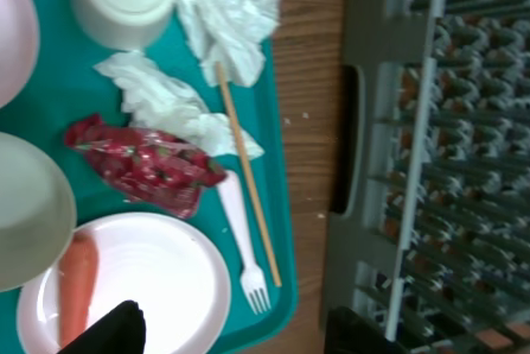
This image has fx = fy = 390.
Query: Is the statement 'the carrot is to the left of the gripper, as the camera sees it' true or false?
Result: true
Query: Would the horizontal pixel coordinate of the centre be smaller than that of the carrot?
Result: no
